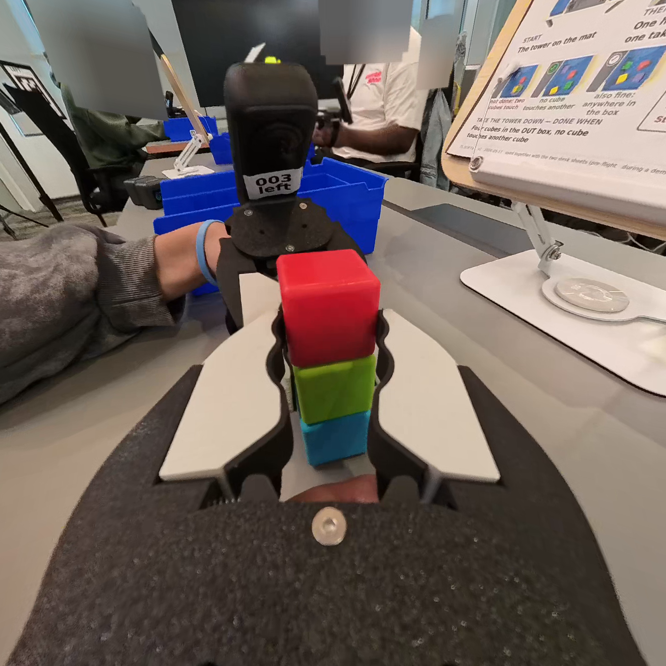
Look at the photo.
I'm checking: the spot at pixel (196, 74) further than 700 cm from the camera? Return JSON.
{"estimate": false}
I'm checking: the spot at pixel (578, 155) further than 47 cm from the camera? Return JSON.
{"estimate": false}
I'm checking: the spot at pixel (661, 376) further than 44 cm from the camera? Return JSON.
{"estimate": false}
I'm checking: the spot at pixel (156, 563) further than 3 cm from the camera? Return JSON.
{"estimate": true}
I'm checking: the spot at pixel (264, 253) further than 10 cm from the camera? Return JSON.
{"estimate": true}
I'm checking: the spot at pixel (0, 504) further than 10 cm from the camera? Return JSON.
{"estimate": true}
